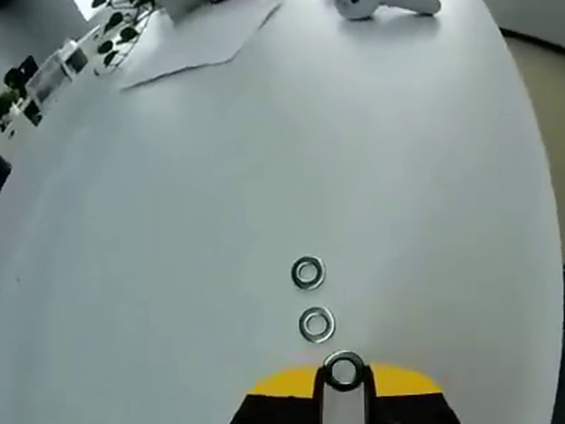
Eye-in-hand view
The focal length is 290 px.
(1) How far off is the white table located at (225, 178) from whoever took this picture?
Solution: About 22.5 centimetres
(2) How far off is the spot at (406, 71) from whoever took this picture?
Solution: About 23.1 centimetres
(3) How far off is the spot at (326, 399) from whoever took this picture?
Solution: About 12.8 centimetres
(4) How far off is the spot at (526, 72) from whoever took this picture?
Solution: About 115.0 centimetres
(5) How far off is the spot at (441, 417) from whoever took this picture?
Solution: About 5.5 centimetres
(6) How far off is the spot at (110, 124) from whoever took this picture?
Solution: About 37.3 centimetres
